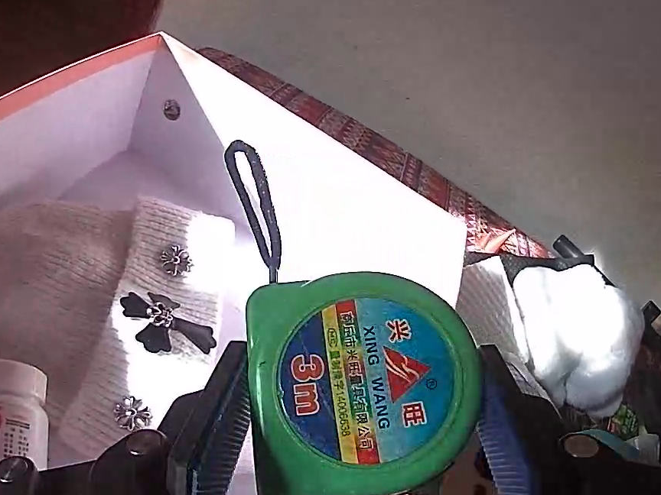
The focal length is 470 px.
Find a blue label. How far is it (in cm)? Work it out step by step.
Location: (367, 380)
Edges: (279, 381), (454, 381)
Size in the image = 454 − 279 = 175 px
True size ≈ 3.9 cm
Depth = focal length × true size ÷ size in the image = 470 × 3.9 ÷ 175 = 10.5 cm
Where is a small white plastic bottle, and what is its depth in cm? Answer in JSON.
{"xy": [11, 425], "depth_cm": 17.7}
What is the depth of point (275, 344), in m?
0.106
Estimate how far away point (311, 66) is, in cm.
77.0
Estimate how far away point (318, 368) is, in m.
0.102
